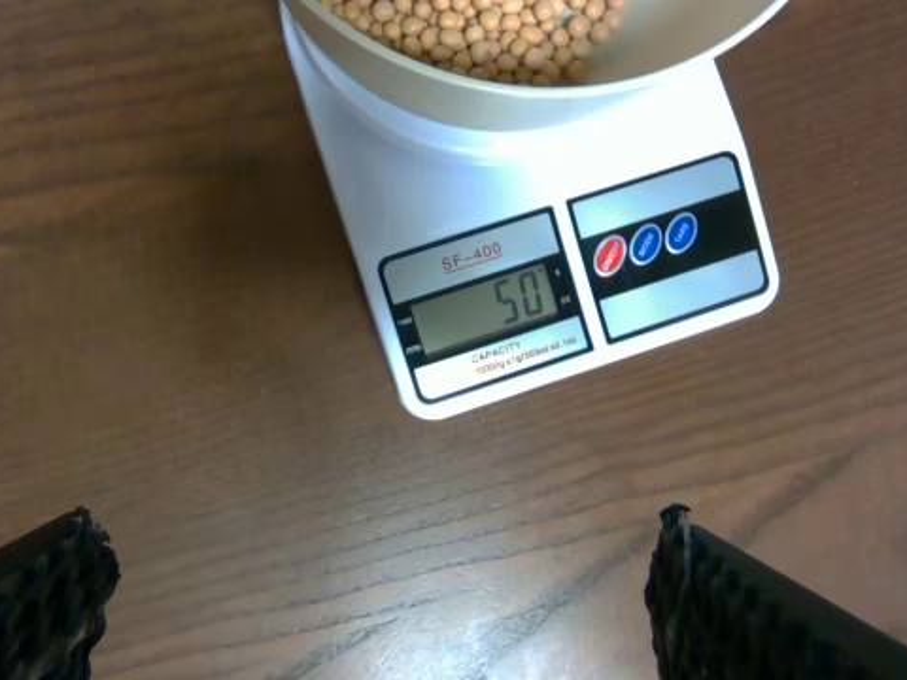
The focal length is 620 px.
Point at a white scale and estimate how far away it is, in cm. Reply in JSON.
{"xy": [564, 246], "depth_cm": 22.4}
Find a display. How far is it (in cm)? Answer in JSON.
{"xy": [505, 303], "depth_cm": 22.3}
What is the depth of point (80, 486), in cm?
23.0
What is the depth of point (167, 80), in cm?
24.3
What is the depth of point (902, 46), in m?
0.257
